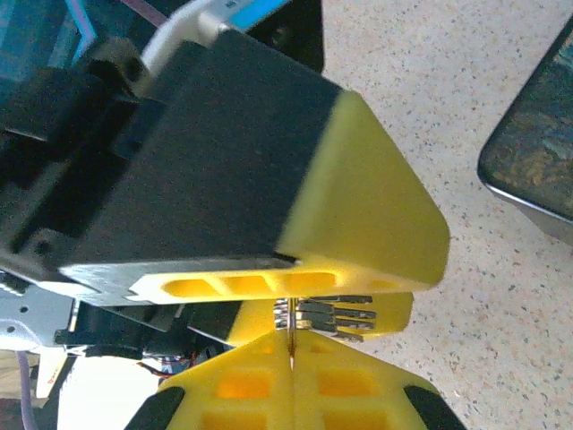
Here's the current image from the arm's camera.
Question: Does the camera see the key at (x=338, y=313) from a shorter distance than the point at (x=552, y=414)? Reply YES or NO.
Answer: YES

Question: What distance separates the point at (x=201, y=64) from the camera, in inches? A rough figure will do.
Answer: Approximately 3 in

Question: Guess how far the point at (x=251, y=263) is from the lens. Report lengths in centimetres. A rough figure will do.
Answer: Approximately 5 cm

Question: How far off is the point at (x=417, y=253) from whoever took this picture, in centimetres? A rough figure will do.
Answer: Approximately 7 cm

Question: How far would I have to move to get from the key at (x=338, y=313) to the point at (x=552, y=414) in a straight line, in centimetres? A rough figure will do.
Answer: Approximately 15 cm

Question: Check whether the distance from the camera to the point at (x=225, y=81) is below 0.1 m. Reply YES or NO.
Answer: YES

